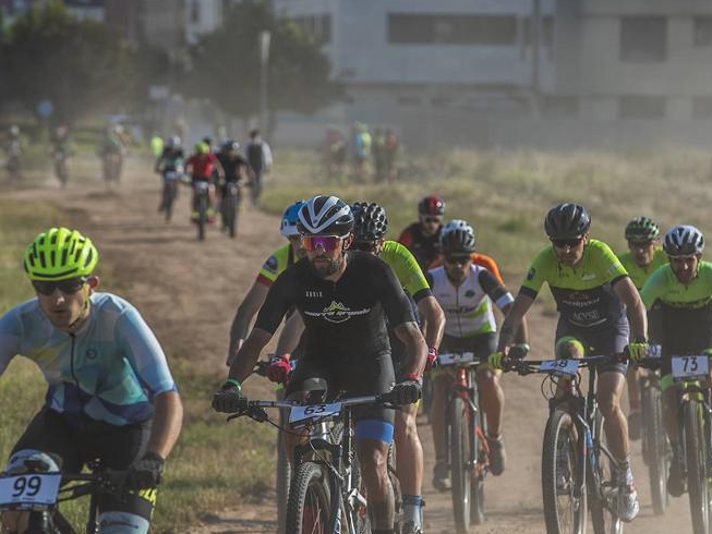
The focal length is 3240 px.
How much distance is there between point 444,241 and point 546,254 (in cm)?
91

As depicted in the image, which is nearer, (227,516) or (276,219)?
(227,516)

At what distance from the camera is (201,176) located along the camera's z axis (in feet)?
190

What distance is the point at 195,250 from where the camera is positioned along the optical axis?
183ft

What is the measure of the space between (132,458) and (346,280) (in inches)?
120

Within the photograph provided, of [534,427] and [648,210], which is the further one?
[648,210]

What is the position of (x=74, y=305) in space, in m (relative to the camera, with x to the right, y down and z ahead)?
(-1.04, 0.14, 11.98)

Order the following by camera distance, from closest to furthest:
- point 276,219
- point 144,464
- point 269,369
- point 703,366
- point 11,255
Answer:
point 144,464, point 269,369, point 703,366, point 11,255, point 276,219

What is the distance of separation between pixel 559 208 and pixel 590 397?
128cm

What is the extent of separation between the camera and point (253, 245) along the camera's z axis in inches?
2234

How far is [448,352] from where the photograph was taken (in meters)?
21.5

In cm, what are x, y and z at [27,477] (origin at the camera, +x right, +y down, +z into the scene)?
(-113, 73, 1117)

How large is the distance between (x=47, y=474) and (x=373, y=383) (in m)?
4.79

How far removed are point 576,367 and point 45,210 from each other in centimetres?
5896

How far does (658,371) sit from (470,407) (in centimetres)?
210

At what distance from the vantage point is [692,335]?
2150 cm

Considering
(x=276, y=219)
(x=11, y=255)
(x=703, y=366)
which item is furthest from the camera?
(x=276, y=219)

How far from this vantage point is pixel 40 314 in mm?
12393

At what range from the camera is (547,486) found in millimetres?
17362

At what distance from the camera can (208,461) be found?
81.9 ft

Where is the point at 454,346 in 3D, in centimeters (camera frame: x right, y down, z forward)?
(68, 55, 2242)

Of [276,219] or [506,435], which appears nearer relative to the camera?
[506,435]

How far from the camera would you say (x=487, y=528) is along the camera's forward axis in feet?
68.0
